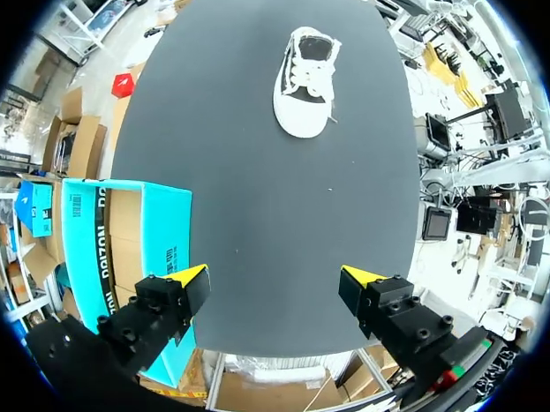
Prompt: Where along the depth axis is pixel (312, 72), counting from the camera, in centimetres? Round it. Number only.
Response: 23

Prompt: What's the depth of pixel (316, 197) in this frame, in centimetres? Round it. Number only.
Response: 32

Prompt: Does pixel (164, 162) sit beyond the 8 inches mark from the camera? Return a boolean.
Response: true

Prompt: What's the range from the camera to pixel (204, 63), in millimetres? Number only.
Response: 297

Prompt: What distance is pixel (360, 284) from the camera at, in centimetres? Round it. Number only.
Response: 9

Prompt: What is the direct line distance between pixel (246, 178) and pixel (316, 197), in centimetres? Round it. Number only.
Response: 12

